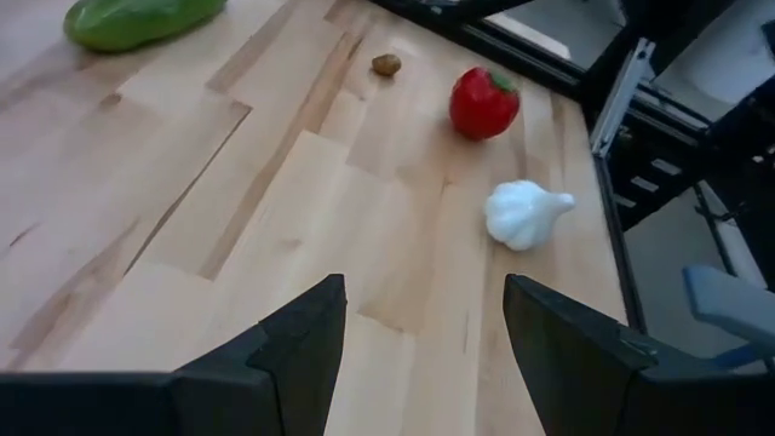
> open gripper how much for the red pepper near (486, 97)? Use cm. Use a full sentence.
The width of the red pepper near (486, 97) is 6.6cm.
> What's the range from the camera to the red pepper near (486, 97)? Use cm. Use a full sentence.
The red pepper near (486, 97) has a depth from the camera of 36.6cm.
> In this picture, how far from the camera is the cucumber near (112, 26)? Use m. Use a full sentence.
Relative to the camera, the cucumber near (112, 26) sits at a depth of 0.288m.
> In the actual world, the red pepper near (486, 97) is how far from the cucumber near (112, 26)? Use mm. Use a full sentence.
The segment joining the red pepper near (486, 97) and the cucumber near (112, 26) has a length of 308mm.
